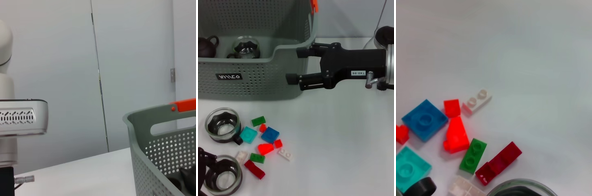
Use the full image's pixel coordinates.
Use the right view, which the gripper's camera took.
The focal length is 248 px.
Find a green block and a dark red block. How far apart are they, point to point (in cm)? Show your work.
Green block: at (472, 154), depth ~ 24.2 cm
Dark red block: at (498, 163), depth ~ 24.3 cm
Offset across the image ~ 2.7 cm
Depth offset = 24.3 - 24.2 = 0.1 cm
Distance = sqrt(offset across the image**2 + depth offset**2) = sqrt(2.7**2 + 0.1**2) = 2.7 cm
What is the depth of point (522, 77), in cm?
31.0
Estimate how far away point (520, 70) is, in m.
0.315
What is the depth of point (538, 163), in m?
0.259
